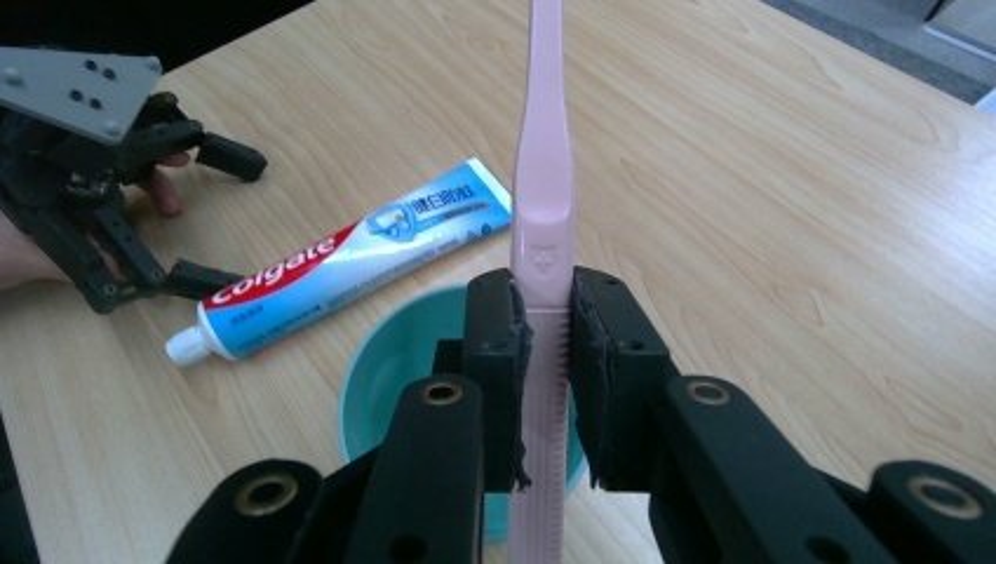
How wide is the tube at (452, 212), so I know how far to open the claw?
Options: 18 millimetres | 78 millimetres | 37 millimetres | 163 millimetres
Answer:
37 millimetres
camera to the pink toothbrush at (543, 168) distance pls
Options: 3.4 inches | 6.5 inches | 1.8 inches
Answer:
3.4 inches
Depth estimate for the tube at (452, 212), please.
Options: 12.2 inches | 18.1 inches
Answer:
12.2 inches
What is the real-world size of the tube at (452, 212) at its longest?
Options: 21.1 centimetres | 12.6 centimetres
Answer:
21.1 centimetres
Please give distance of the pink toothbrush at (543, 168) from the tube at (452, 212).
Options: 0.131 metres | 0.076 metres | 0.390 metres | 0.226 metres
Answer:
0.226 metres
